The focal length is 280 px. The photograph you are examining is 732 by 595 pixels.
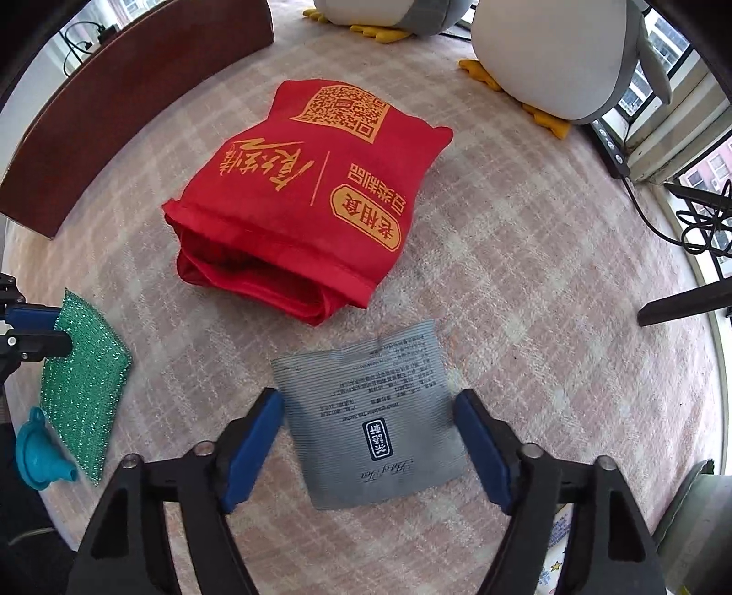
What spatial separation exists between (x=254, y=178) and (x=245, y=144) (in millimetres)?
19

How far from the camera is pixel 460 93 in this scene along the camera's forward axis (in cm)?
15.0

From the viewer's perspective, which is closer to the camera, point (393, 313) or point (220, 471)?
point (220, 471)

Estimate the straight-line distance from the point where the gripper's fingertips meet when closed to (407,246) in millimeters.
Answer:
72

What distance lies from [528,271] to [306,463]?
0.144m

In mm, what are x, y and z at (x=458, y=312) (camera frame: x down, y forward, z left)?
(-2, 125, -42)

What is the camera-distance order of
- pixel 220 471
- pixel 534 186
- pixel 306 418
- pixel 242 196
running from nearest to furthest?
pixel 220 471 → pixel 242 196 → pixel 306 418 → pixel 534 186

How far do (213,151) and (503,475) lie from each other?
22.2 cm

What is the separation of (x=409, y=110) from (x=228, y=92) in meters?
0.149

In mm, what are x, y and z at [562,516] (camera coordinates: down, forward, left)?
(109, 98, -108)

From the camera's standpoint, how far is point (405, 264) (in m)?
0.129

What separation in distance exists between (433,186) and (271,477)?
167 mm

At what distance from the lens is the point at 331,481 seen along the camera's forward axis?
0.369 feet

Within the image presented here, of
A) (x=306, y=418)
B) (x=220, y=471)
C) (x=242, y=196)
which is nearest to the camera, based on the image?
(x=220, y=471)

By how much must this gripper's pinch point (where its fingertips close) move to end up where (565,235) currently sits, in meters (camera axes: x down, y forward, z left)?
(-0.085, 0.002, -0.116)

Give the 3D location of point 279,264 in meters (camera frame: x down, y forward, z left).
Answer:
(-0.018, 0.093, 0.031)

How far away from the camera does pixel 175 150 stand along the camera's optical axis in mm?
145

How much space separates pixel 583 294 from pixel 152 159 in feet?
1.019

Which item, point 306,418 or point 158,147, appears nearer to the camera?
point 306,418

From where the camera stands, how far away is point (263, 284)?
0.104m

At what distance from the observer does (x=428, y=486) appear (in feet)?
0.369

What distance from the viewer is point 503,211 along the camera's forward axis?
0.438ft

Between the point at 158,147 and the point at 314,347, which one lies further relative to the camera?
the point at 158,147

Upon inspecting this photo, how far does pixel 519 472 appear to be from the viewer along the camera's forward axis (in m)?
0.062

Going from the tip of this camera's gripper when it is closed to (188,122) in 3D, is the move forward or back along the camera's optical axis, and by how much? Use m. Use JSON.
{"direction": "forward", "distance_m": 0.021}

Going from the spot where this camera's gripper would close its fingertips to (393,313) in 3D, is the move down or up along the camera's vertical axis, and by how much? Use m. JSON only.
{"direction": "up", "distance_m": 0.038}

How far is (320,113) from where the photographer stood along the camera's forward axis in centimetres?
9.2
